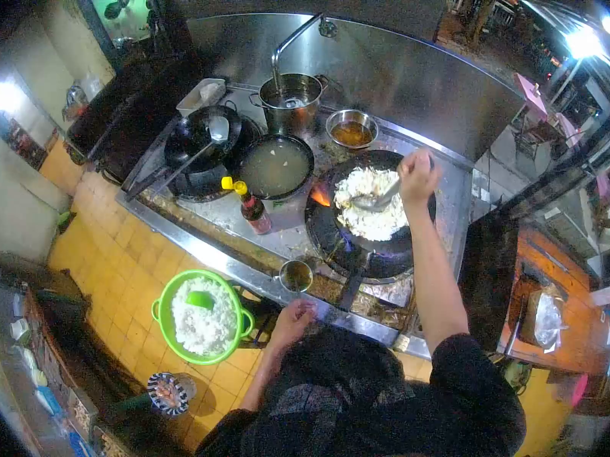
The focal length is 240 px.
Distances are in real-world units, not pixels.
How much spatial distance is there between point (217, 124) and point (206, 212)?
38.3 cm

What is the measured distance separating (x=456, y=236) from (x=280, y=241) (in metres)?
0.66

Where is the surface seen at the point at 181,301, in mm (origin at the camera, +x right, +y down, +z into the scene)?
(-476, 283, 785)

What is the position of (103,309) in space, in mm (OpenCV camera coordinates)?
(-1744, 708, 1372)

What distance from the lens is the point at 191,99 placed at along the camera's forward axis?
970 mm

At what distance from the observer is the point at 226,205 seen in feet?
2.73

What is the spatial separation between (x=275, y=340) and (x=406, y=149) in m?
0.89

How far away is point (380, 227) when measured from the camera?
757mm

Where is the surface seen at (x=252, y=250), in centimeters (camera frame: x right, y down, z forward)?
(-19.2, 7.9, 84.3)

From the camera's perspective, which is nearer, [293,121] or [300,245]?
[300,245]

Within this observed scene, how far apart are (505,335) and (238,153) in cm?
119.3

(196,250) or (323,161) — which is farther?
(323,161)

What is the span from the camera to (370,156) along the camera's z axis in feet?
2.73

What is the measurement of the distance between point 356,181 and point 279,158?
285mm

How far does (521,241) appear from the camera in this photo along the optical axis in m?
0.62

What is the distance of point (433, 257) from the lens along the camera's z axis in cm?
34.9

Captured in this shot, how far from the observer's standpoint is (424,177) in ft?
1.03

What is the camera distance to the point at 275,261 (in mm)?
819

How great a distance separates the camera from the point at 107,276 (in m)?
1.47

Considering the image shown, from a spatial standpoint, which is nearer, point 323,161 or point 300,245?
point 300,245

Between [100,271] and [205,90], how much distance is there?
1.82 m
